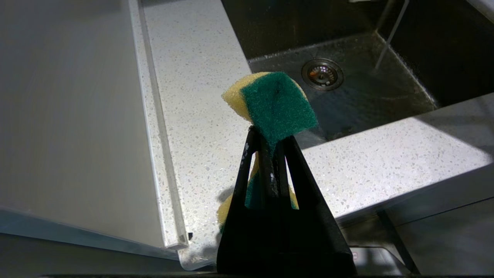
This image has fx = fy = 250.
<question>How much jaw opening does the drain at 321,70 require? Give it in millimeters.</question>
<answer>Roughly 116 millimeters.</answer>
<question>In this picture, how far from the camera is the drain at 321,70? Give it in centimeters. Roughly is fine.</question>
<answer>72 centimeters.</answer>
